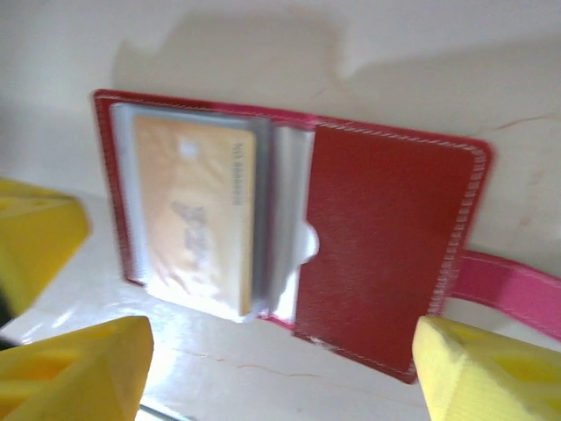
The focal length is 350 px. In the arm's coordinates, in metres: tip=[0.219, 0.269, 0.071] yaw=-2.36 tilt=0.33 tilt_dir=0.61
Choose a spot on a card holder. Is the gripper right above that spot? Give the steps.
Card holder: at (371, 208)
Where the gripper would land: (323, 246)
Offset right in the picture: about 0.018 m
Offset up in the picture: about 0.019 m
Picture right, in the arm's axes = (cos(yaw), sin(yaw)) = (cos(-2.36), sin(-2.36)) = (-0.710, -0.704)
Picture up, in the arm's axes = (-sin(yaw), cos(yaw)) = (0.704, -0.710)
Move = offset right * picture right + offset up * picture up = 0.018 * (-0.710, -0.704) + 0.019 * (0.704, -0.710) = (0.001, -0.026) m
Target = tip + move = (0.219, 0.269) + (0.001, -0.026) = (0.220, 0.243) m
Length of the move = sqrt(0.001^2 + (-0.026)^2) = 0.026 m
Lined up (within 0.02 m)? 0.026 >= 0.02, so no
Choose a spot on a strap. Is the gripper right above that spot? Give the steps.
Strap: at (521, 291)
Where the gripper would land: (323, 246)
Offset right in the picture: about 0.072 m
Offset up in the picture: about -0.008 m
Picture right, in the arm's axes = (cos(yaw), sin(yaw)) = (cos(-2.36), sin(-2.36)) = (-0.710, -0.704)
Picture up, in the arm's axes = (-sin(yaw), cos(yaw)) = (0.704, -0.710)
Move = offset right * picture right + offset up * picture up = 0.072 * (-0.710, -0.704) + (-0.008) * (0.704, -0.710) = (-0.057, -0.045) m
Target = tip + move = (0.219, 0.269) + (-0.057, -0.045) = (0.162, 0.224) m
Length of the move = sqrt((-0.057)^2 + (-0.045)^2) = 0.073 m
Lined up (within 0.02 m)? 0.073 >= 0.02, so no
